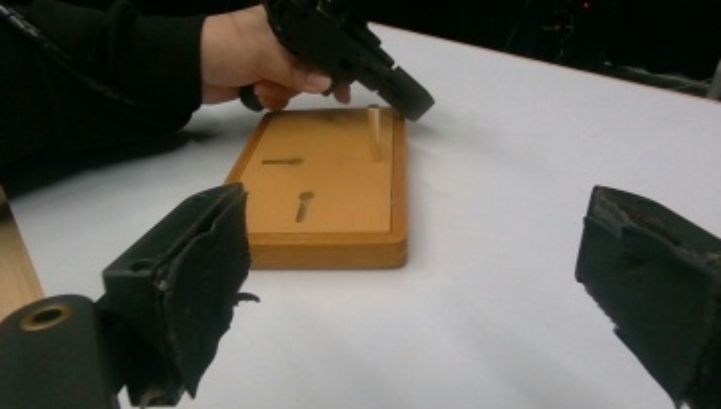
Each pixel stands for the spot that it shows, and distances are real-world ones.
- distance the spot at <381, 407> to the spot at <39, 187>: 32.1 cm
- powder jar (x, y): no powder jar in this image
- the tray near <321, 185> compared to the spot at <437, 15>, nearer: the tray near <321, 185>
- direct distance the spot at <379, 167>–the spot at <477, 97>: 18.0 cm
